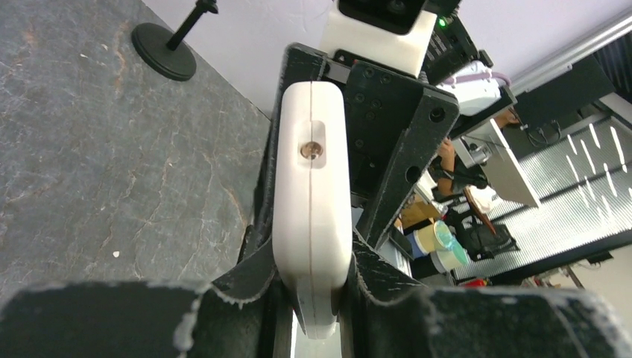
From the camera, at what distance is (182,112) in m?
0.542

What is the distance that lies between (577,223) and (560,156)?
39.16 inches

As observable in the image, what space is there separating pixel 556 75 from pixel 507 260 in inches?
146.40

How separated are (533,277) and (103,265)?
442.6cm

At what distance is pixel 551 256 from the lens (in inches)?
143.45

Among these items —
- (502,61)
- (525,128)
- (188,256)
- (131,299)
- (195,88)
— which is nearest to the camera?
(131,299)

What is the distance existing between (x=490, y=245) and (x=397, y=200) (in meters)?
4.183

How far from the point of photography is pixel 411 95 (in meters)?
0.176

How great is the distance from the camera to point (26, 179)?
0.317 m

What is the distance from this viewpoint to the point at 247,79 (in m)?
0.765

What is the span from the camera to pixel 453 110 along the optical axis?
0.539ft

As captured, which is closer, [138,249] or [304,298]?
[304,298]

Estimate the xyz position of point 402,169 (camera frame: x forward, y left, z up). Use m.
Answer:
(0.170, -0.043, 0.005)

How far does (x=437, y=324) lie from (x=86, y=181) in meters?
0.432

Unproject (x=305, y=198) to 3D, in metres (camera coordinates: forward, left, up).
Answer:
(0.069, 0.003, -0.004)

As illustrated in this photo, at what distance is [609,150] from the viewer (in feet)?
12.761

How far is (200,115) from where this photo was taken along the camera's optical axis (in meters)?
0.576

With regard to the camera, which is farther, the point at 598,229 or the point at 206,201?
the point at 598,229

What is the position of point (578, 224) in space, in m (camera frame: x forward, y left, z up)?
(3.665, -2.974, -0.519)

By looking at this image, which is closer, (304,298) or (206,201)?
(304,298)

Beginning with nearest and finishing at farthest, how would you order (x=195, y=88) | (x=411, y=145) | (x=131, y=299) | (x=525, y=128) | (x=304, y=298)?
(x=131, y=299) → (x=304, y=298) → (x=411, y=145) → (x=195, y=88) → (x=525, y=128)

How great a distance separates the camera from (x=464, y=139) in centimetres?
100.8
